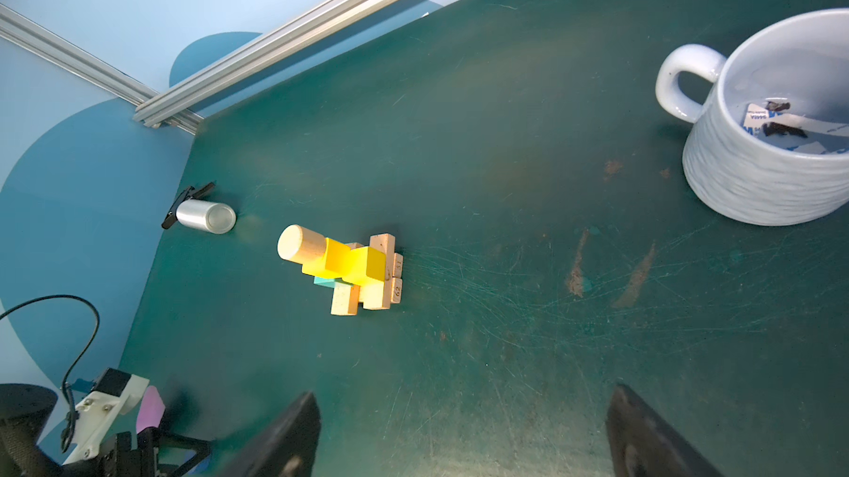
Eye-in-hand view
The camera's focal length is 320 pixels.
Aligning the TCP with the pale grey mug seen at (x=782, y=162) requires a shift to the right.
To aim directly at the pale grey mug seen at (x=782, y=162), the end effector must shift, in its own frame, up.
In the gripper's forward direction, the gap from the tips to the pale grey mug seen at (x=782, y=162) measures 107 millimetres.
